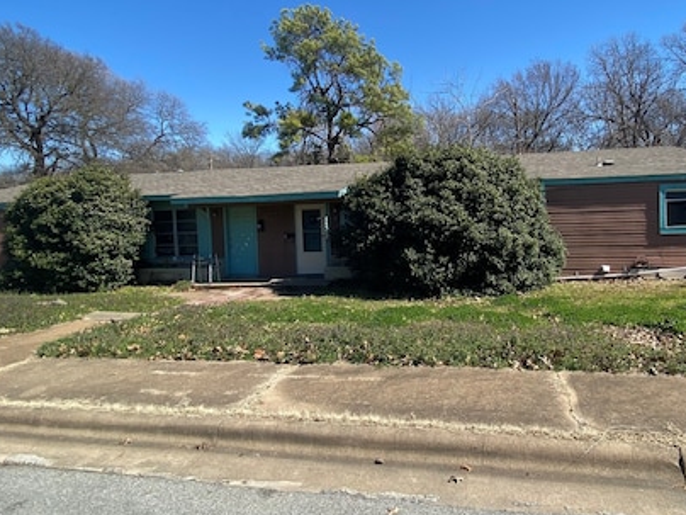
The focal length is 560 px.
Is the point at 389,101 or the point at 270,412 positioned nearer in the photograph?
the point at 270,412

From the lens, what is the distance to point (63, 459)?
4.50 meters

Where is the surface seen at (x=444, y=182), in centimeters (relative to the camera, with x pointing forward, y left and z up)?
(1136, -212, 156)

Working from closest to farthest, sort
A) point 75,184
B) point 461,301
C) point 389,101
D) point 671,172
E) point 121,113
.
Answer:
1. point 461,301
2. point 671,172
3. point 75,184
4. point 389,101
5. point 121,113

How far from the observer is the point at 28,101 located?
35484mm

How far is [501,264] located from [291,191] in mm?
6231

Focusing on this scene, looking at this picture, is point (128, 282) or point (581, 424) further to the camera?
point (128, 282)

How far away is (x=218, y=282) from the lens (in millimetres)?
15147

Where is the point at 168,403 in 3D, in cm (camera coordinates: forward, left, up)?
(514, 147, -125)

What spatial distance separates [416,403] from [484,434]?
819mm

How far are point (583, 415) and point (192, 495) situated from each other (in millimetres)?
2767

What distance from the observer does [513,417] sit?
13.7 ft

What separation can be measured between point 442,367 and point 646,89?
34.4 meters

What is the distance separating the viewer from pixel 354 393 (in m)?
5.02

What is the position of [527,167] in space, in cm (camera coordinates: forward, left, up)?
(1506, -518, 253)

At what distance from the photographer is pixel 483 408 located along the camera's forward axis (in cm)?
440

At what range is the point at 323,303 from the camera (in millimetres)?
10764

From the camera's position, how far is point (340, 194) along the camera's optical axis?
539 inches

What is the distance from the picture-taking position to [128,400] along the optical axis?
5.34 m

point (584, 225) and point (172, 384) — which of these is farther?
point (584, 225)

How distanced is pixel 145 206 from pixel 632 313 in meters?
12.8

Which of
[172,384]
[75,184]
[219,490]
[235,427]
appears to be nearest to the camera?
[219,490]

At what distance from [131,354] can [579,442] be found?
5.27m
